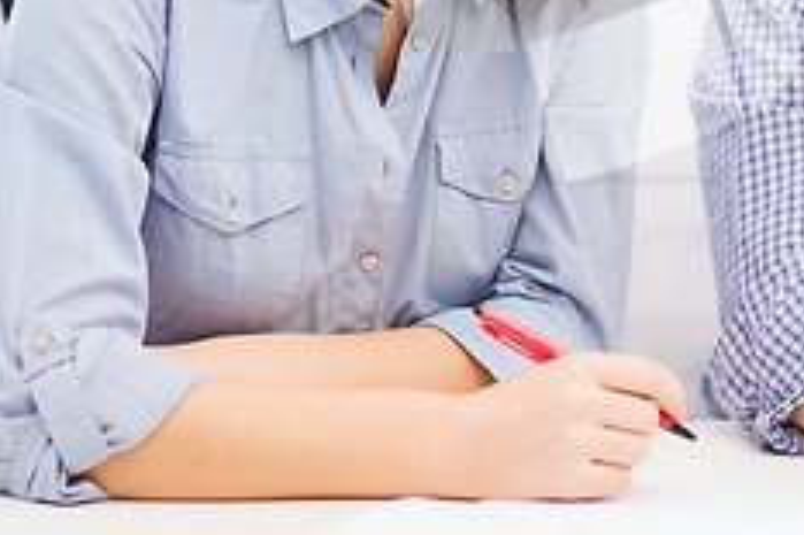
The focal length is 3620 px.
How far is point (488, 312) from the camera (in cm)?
165.5
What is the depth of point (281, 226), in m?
1.603
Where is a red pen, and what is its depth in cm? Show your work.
Location: (550, 353)
Edges: (477, 312), (695, 436)
Size in pixels = √((695 - 477)² + (436 - 312)²) = 251 px
Real size ≈ 11.3 cm
Depth = focal length · real size / size in pixels = 3620 · 11.3 / 251 = 163.0 cm
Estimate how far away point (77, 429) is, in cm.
146.4
